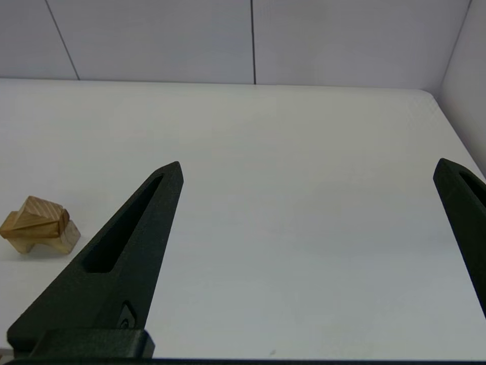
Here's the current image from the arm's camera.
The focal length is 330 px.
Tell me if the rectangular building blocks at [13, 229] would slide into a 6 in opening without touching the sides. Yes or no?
Yes.

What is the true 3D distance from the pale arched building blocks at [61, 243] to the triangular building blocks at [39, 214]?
Approx. 1.5 in.

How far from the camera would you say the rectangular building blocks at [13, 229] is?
Approx. 13.6 in.

